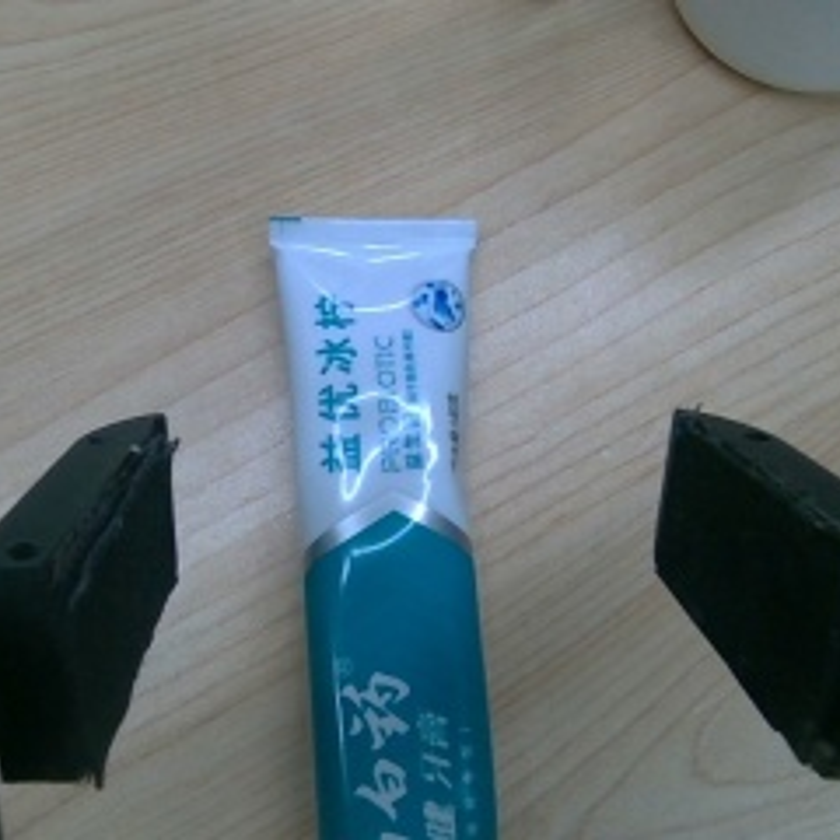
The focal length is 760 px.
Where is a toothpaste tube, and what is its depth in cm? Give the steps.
Pixel: (372, 271)
Edge pixels: (302, 531), (467, 525)
Size in the image = sqrt((467 - 302)**2 + (531 - 525)**2) = 165 px
Physical size ~ 3.2 cm
Depth = focal length * physical size / size in the image = 760 * 3.2 / 165 = 14.7 cm
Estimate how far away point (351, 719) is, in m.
0.14
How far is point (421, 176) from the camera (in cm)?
17.9
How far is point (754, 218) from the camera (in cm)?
17.7
